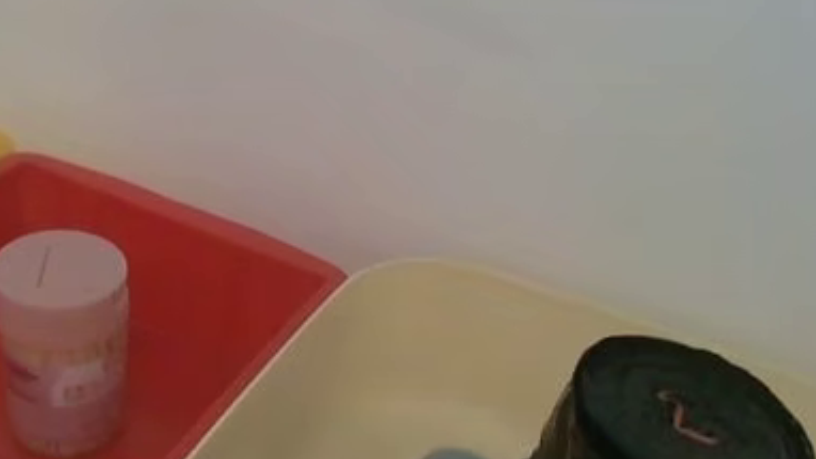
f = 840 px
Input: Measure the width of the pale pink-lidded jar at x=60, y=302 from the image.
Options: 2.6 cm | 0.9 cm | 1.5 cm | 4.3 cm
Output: 4.3 cm
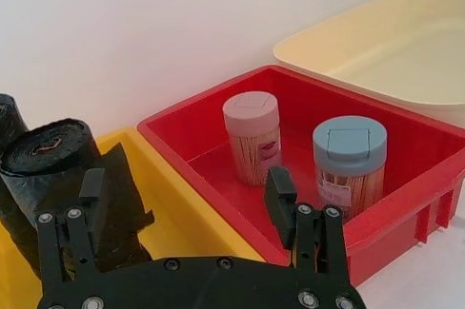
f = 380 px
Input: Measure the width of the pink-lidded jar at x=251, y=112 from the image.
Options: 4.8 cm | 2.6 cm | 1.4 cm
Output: 4.8 cm
